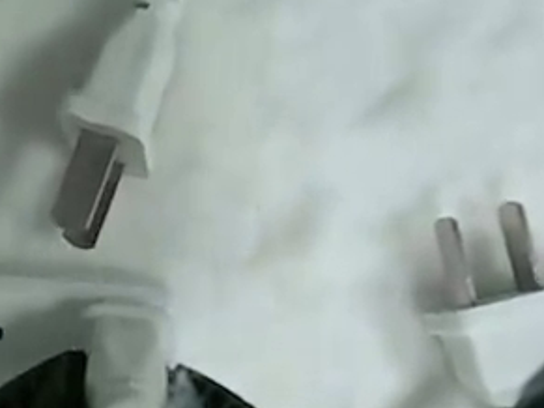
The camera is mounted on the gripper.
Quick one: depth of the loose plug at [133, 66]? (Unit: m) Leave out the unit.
0.129
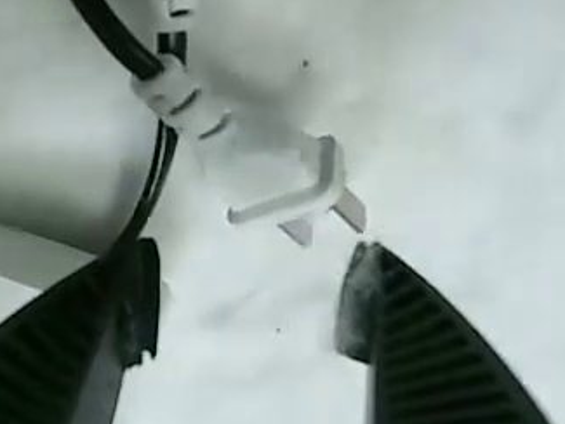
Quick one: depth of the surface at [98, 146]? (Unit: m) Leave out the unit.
0.143
